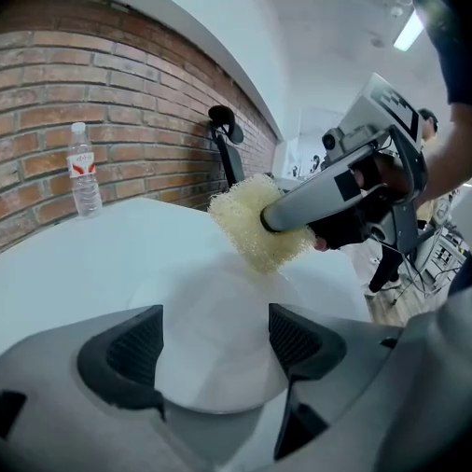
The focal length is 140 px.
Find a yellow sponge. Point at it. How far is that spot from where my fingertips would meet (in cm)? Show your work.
Where the fingertips would meet: at (227, 302), depth ≈ 11.0 cm
Yellow sponge: at (257, 224), depth ≈ 11.5 cm
Ahead = object depth − fingertip depth = 11.5 − 11.0 = 0.5 cm
Right of the fingertips ≈ 2.5 cm
Down from the fingertips ≈ -6.5 cm
Straight-line distance = √(ahead² + right² + down²) = √(0.5² + 2.5² + (-6.5)²) = 7.0 cm
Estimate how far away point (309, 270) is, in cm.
18.0
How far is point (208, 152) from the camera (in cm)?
69.9
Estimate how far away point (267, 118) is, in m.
1.174
